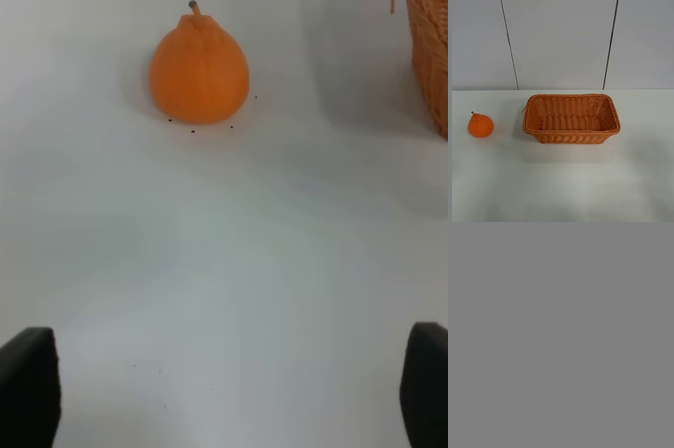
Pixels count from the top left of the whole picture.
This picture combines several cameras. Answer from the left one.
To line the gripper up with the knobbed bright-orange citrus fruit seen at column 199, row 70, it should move 0.012 m to the left and 0.044 m up.
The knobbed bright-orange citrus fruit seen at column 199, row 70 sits 0.407 m from the camera.
